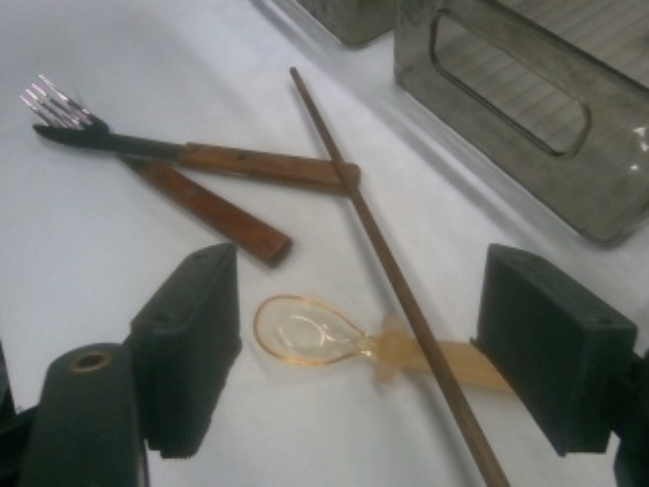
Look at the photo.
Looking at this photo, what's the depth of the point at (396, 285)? 189 mm
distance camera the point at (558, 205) 197 mm
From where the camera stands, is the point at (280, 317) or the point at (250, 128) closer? The point at (280, 317)
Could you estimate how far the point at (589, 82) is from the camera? 150 mm
